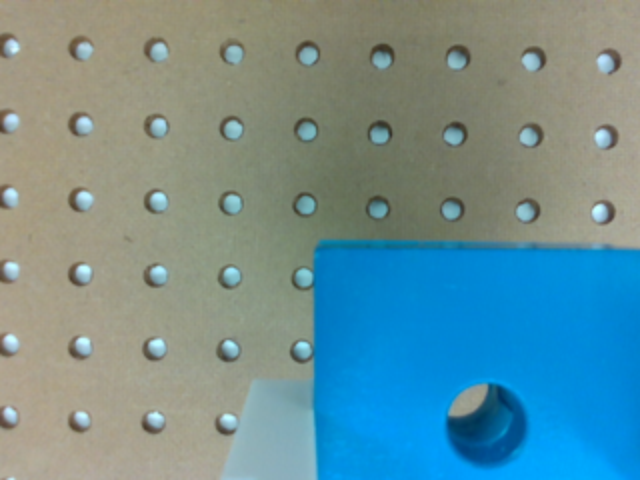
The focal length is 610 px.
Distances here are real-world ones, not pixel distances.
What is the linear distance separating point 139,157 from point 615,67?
16.0cm

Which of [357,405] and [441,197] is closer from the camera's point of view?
[357,405]

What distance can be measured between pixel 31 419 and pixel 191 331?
62mm

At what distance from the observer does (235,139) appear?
205 mm

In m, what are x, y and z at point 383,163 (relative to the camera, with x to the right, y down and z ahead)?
(0.021, -0.025, 0.204)

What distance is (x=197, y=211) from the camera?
0.205 metres

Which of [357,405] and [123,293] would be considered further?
[123,293]

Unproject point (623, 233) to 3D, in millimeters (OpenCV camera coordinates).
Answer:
(100, -2, 206)

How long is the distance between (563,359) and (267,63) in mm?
145

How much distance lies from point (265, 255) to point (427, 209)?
0.185 ft

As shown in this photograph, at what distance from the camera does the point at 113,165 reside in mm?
204

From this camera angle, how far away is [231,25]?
0.202 m

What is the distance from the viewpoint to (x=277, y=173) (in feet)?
0.670

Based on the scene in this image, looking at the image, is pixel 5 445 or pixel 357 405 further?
pixel 5 445

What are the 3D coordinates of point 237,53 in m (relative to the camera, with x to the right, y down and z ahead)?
(-0.028, -0.062, 0.205)

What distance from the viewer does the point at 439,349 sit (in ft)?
0.300

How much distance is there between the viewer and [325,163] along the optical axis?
8.03 inches

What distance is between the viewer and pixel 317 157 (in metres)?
0.204

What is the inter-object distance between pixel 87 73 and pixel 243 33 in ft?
0.173

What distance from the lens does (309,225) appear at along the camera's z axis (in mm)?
205

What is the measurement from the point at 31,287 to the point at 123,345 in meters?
0.036
